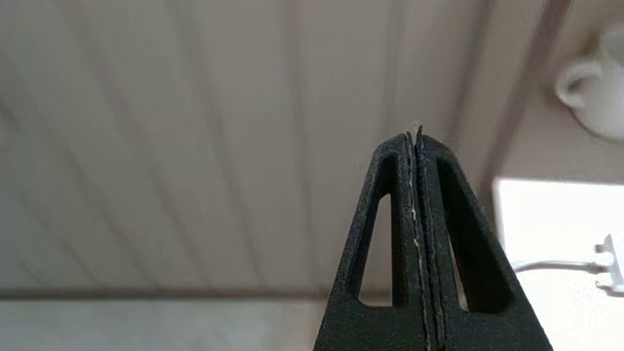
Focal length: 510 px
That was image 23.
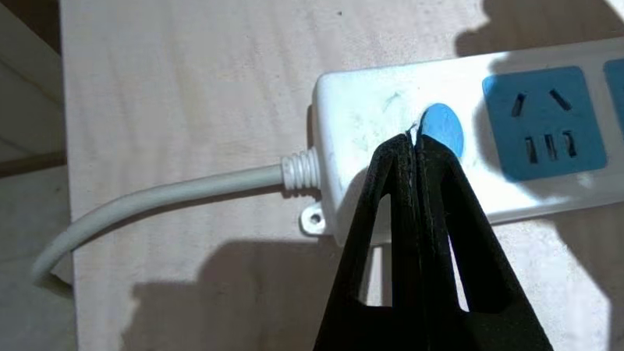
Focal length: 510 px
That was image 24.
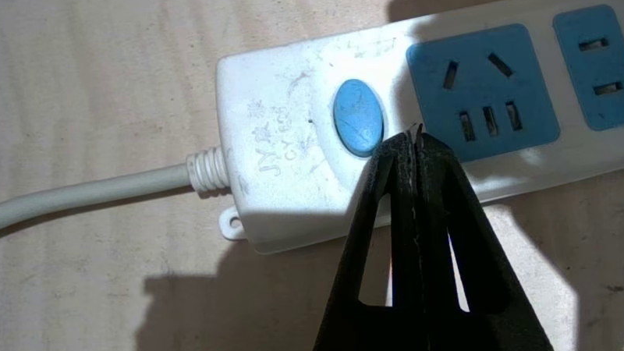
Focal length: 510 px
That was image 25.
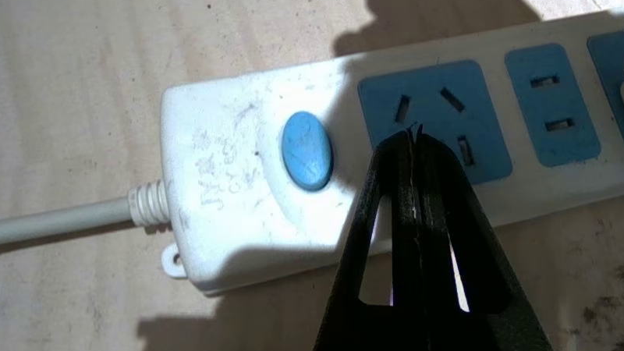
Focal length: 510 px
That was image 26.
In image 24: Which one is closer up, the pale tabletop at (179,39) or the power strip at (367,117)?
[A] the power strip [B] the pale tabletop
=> A
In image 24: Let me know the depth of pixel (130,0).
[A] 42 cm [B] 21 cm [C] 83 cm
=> B
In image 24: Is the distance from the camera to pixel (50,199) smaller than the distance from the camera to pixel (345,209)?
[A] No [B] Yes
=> A
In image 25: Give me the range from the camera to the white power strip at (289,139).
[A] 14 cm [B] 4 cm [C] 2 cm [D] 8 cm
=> A
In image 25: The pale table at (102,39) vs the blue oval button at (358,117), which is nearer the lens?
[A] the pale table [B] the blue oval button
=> B
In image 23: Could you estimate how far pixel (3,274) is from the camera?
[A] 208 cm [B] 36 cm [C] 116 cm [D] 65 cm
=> C
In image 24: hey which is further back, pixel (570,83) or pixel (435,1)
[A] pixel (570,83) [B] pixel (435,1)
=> B
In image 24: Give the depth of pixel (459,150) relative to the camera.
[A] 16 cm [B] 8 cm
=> A
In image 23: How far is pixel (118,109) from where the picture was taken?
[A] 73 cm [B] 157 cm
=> A
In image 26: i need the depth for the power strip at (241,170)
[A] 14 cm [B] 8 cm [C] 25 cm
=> A
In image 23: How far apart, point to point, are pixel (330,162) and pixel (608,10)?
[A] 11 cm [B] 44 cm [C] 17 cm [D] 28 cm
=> B
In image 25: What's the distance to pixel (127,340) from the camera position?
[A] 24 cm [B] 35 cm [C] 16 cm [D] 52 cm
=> C
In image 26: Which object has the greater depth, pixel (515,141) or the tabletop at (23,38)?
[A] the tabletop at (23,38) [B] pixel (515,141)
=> A
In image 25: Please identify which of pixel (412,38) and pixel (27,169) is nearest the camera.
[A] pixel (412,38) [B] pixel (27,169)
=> A
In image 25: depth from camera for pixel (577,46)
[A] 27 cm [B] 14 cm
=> B
